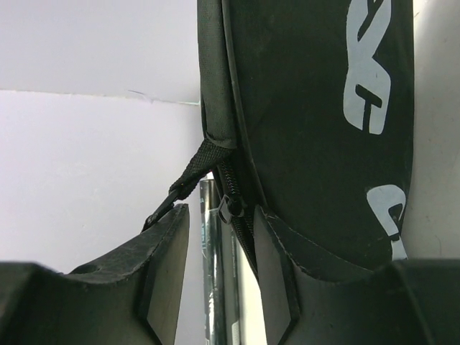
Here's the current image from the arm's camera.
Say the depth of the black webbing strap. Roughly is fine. 5 inches.
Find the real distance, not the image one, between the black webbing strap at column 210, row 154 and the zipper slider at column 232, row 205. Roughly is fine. 1 inch.
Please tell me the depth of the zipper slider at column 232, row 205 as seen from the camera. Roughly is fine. 6 inches.
